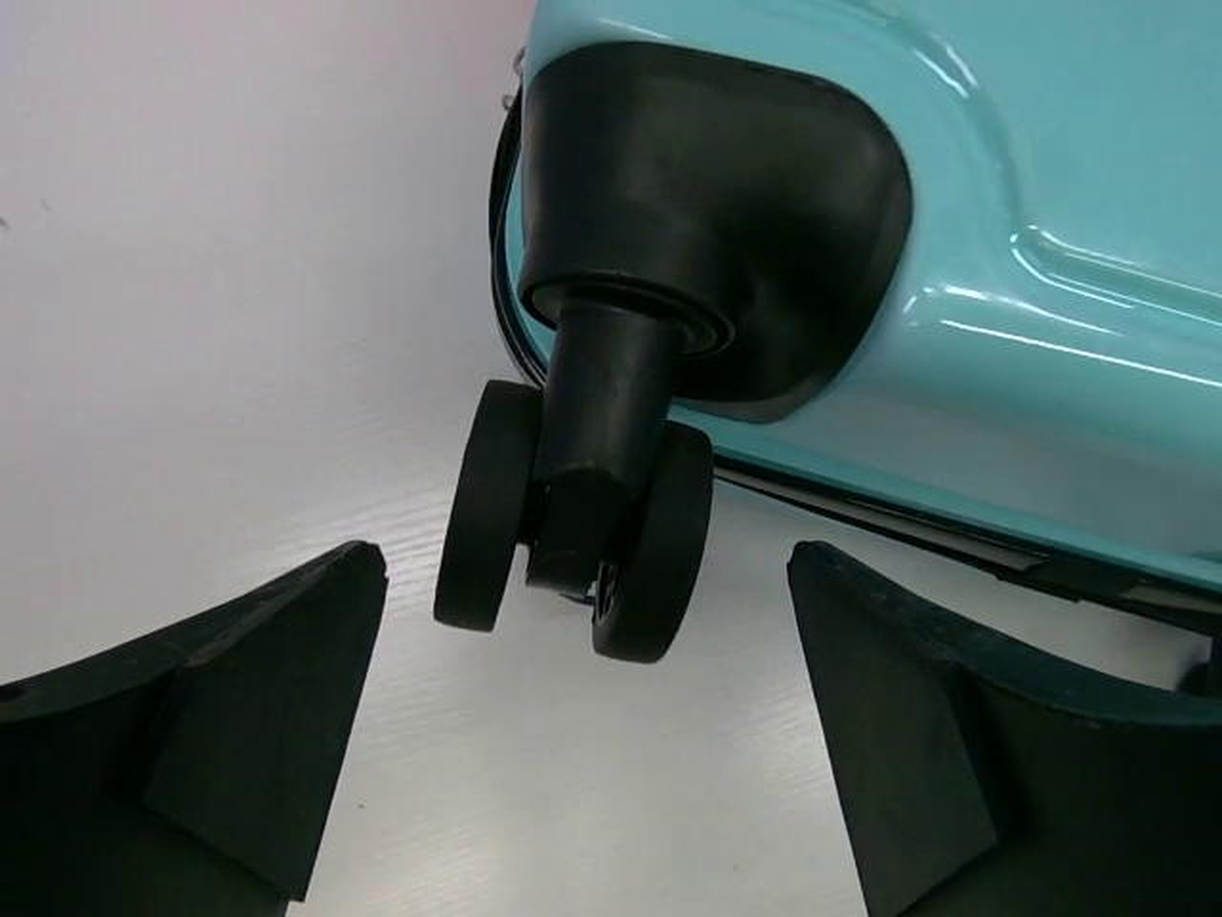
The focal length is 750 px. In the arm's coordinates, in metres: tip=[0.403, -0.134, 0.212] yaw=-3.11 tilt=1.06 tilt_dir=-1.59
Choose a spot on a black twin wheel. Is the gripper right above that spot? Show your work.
Black twin wheel: at (655, 549)
Where the gripper would land: (587, 550)
Gap right in the image ≈ 0.012 m
Gap up in the image ≈ 0.000 m
Image right, in the arm's axes = (cos(yaw), sin(yaw)) = (cos(-3.11), sin(-3.11)) = (-1.000, -0.032)
Image up, in the arm's axes = (-sin(yaw), cos(yaw)) = (0.032, -1.000)
Move = gap right × image right + gap up × image up = 0.012 × (-1.000, -0.032) + 0.000 × (0.032, -1.000) = (-0.012, 0.000) m
Goal = tip + move = (0.403, -0.134) + (-0.012, 0.000) = (0.391, -0.134) m
Distance to move = √((-0.012)² + 0.000²) = 0.012 m
Lined up (within 0.02 m)? 0.012 < 0.02, so yes
